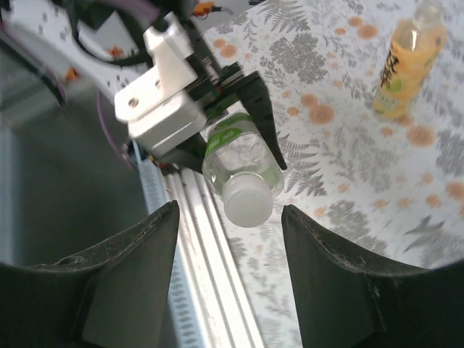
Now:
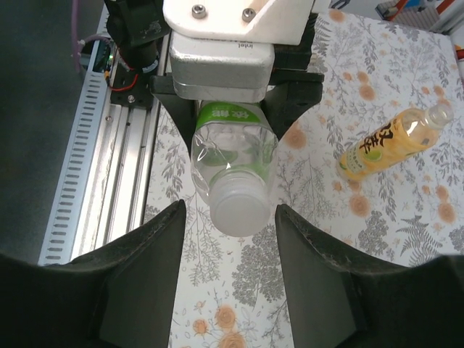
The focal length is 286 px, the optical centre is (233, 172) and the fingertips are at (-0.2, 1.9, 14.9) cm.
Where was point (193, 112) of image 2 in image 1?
[197, 154]
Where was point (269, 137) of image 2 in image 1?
[252, 139]
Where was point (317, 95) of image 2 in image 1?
[261, 88]
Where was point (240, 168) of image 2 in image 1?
[238, 173]
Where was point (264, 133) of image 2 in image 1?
[247, 138]
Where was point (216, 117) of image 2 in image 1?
[210, 149]
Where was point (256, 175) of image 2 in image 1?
[251, 173]
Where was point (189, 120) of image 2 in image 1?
[198, 162]
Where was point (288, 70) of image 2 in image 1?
[224, 88]
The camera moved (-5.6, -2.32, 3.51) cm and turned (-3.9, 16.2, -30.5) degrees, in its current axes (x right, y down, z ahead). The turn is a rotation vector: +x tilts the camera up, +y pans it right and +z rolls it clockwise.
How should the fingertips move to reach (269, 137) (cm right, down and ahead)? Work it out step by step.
In image 1: (252, 139)
Lens distortion: small
Corrected for the turn = (252, 139) rotated by (3.9, -16.2, 30.5) degrees = (194, 113)
Shift in x = 194 - 269 = -75 px
Pixels from centre = 194 - 233 = -39 px
Depth = (focal length * move right - pixels from centre * move ahead) / shift = (286 * (-5.6) - (-39) * 3.51) / (-75) = (-1601.6 - (-136.89)) / (-75) = -1464.71 / (-75) = 19.5 cm
Right of the camera = (x - centre x) * depth / focal length = (269 - 233) * 19.5 / 286 = 2.5 cm
Down from the camera = (y - centre y) * depth / focal length = (137 - 172) * 19.5 / 286 = -2.4 cm
From the fingertips = (right, down, depth) - fingertips = (2.5, -2.4, 19.5) - (-0.2, 1.9, 14.9) = (2.7, -4.3, 4.6) cm
Would closing now pinch that exact spot? no
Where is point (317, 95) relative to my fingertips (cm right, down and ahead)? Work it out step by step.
In image 1: (261, 88)
Lens distortion: small
Corrected for the turn = (261, 88) rotated by (3.9, -16.2, 30.5) degrees = (228, 73)
Shift in x = 228 - 317 = -89 px
Pixels from centre = 228 - 233 = -5 px
Depth = (focal length * move right - pixels from centre * move ahead) / shift = (286 * (-5.6) - (-5) * 3.51) / (-89) = (-1601.6 - (-17.55)) / (-89) = -1584.05 / (-89) = 17.8 cm
Right of the camera = (x - centre x) * depth / focal length = (317 - 233) * 17.8 / 286 = 5.2 cm
Down from the camera = (y - centre y) * depth / focal length = (95 - 172) * 17.8 / 286 = -4.8 cm
From the fingertips = (right, down, depth) - fingertips = (5.2, -4.8, 17.8) - (-0.2, 1.9, 14.9) = (5.4, -6.7, 2.9) cm
Would closing now pinch that exact spot? no
